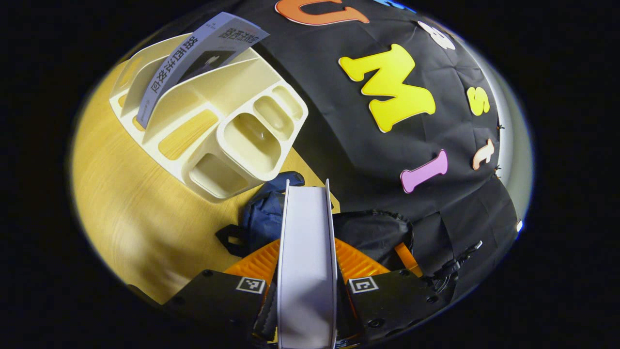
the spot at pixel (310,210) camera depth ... 129 millimetres
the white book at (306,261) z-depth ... 92 millimetres
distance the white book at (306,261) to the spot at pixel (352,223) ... 241 millimetres
